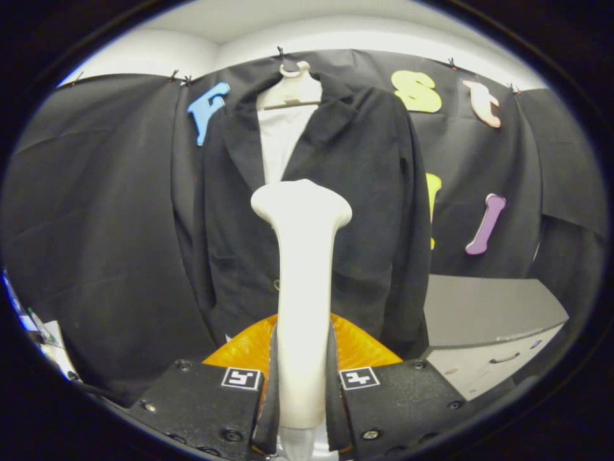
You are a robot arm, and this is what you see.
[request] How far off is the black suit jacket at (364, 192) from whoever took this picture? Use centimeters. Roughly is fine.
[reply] 30 cm
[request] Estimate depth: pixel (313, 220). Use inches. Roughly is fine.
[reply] 6 in
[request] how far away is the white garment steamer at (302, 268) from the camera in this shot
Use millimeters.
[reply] 127 mm
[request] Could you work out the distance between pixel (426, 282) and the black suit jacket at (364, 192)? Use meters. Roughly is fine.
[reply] 0.21 m
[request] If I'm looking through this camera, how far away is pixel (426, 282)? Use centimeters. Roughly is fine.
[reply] 30 cm
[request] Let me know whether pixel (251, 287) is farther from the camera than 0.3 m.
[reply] yes
